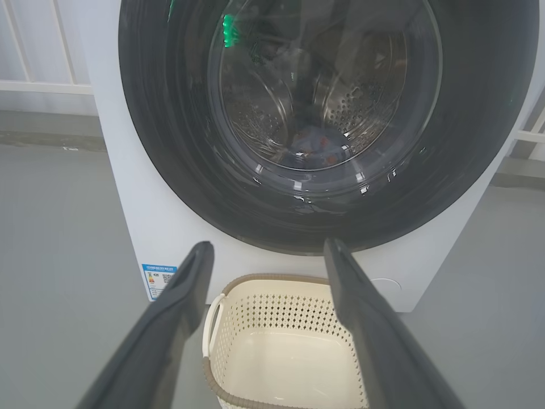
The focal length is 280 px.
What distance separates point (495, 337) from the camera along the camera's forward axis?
59.5 centimetres

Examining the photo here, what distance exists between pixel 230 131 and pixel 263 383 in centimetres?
43.7

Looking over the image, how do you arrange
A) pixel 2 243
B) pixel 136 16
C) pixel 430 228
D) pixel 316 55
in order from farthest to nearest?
pixel 2 243 → pixel 430 228 → pixel 316 55 → pixel 136 16

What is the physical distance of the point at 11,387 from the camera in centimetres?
44.8

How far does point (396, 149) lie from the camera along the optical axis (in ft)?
1.354

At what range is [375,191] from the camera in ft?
1.368

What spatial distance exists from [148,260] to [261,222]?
0.832 feet

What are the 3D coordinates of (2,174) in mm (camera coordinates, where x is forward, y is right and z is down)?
(921, -925, -104)

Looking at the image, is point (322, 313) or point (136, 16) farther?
point (322, 313)

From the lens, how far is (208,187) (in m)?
0.402

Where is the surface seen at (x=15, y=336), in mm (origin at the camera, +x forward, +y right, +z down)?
(520, -494, 255)

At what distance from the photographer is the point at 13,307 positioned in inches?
22.43

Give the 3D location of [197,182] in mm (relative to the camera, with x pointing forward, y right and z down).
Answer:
(397, -106, -32)

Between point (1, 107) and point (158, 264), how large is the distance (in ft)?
3.651

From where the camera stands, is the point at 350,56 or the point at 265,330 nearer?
the point at 350,56

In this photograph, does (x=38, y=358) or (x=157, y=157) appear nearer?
(x=157, y=157)

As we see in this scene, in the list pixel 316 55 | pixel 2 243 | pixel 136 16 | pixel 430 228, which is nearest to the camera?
pixel 136 16

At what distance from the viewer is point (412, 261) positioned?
524 mm

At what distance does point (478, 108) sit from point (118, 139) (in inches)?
18.86

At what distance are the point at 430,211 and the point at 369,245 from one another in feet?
0.332

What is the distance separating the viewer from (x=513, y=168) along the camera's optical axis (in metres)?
1.248

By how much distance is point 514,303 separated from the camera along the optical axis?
682mm

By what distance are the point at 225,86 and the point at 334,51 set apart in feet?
0.501
